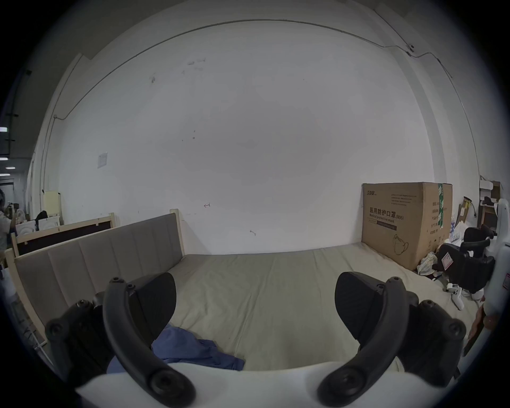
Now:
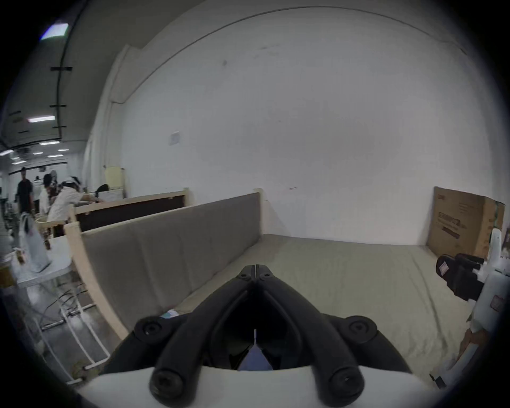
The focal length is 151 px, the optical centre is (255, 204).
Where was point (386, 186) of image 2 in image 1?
[305, 190]
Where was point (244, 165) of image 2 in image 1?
[161, 186]
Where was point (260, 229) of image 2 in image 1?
[181, 250]
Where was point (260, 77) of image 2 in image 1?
[179, 94]
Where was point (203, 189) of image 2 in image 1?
[127, 213]
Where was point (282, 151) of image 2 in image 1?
[195, 168]
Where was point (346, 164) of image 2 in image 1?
[259, 174]
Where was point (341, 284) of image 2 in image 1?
[255, 300]
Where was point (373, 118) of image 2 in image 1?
[287, 125]
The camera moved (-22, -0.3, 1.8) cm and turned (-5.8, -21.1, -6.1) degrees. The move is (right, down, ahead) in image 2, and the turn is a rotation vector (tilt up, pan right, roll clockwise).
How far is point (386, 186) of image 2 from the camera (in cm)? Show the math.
Same point in image 1: (305, 190)
Lens distortion: too large to triangulate
Depth ~ 81.3 cm
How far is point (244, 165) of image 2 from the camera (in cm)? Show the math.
Same point in image 1: (161, 186)
Lens distortion: too large to triangulate
Depth ~ 124.1 cm
